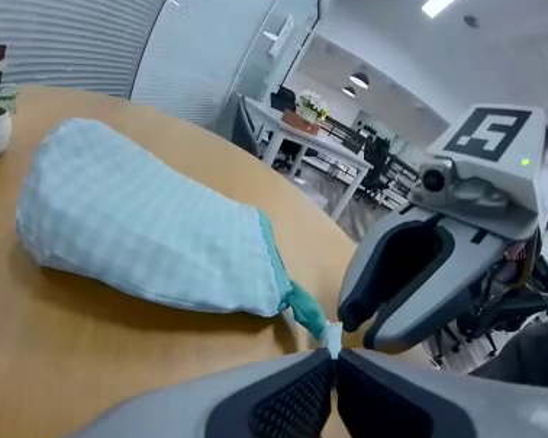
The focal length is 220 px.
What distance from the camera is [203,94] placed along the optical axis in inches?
61.44

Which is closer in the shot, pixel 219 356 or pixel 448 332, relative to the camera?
pixel 219 356

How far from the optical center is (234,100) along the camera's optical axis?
7.002 feet

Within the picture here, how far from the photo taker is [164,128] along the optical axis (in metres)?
0.421

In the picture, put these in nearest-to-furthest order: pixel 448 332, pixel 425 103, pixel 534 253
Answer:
1. pixel 534 253
2. pixel 448 332
3. pixel 425 103

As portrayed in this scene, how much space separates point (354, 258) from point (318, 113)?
1.431m

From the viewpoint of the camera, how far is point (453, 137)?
132mm

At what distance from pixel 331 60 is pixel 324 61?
0.166 metres

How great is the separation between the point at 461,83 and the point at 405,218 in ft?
16.325

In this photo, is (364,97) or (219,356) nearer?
(219,356)

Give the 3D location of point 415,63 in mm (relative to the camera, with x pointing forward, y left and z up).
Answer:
(3083, -2369, 3000)

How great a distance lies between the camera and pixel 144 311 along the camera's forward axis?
4.65 inches

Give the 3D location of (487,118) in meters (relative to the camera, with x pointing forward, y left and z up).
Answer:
(0.111, -0.155, 0.085)

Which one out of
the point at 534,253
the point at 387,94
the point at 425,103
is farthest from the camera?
the point at 387,94

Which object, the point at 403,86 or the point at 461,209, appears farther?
the point at 403,86

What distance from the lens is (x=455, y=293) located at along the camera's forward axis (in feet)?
0.276

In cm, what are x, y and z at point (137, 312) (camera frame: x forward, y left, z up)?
(11.6, 8.0, -5.0)

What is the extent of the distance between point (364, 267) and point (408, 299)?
0.136ft

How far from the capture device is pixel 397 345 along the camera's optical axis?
9.0cm

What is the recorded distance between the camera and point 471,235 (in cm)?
10.0

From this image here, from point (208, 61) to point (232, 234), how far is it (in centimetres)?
162.6

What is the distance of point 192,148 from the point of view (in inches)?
14.94

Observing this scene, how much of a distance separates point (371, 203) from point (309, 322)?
4.324 meters
